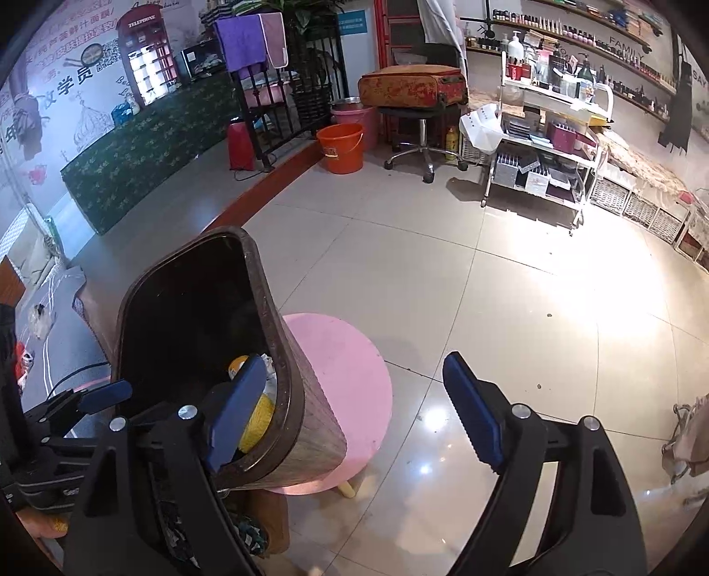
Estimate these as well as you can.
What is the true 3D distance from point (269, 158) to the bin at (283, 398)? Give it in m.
1.705 m
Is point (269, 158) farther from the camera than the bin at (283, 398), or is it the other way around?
point (269, 158)
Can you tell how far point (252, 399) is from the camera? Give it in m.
0.098 m
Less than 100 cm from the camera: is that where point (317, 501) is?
yes
